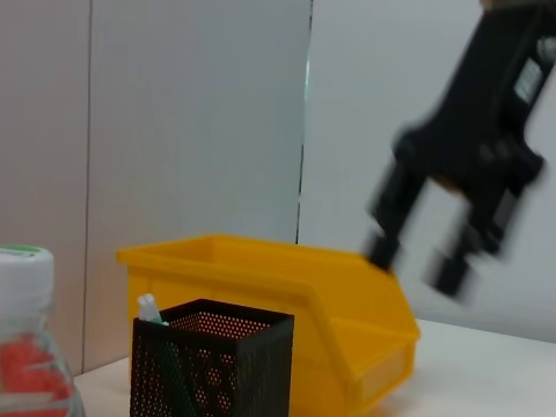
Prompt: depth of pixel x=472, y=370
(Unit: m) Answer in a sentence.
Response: The distance from the camera to pixel x=472, y=370 is 0.696 m.

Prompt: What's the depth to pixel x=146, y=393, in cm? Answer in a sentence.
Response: The camera is separated from pixel x=146, y=393 by 40.4 cm.

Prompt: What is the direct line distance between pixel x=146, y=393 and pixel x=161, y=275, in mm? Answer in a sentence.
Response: Going straight from pixel x=146, y=393 to pixel x=161, y=275 covers 154 mm.

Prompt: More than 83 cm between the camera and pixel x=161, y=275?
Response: No

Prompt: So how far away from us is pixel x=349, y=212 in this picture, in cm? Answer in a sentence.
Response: The distance from the camera to pixel x=349, y=212 is 92.7 cm.

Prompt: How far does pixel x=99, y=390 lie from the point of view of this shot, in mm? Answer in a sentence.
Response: Looking through the camera, pixel x=99, y=390 is about 585 mm away.

